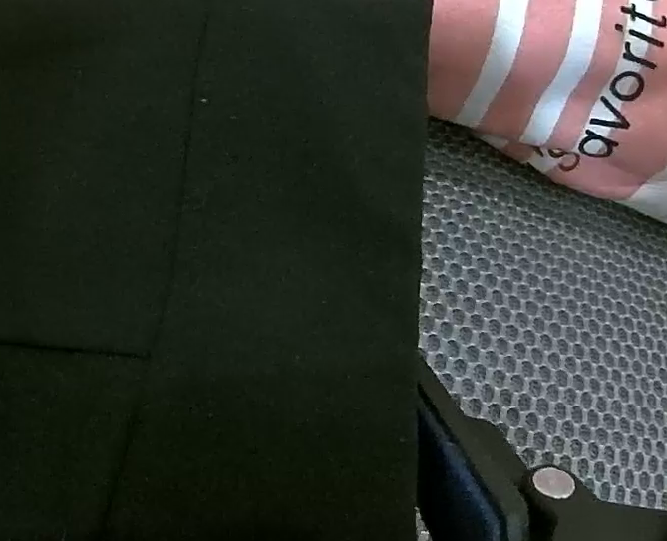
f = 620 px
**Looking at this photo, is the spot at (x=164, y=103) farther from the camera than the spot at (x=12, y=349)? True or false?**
true

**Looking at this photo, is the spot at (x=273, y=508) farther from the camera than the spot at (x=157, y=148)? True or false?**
false

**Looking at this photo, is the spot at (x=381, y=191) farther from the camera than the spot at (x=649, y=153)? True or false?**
false

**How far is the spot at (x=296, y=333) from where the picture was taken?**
98 millimeters

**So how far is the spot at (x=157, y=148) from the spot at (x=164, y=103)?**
11 millimeters

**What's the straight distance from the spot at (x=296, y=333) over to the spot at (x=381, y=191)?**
29 millimeters

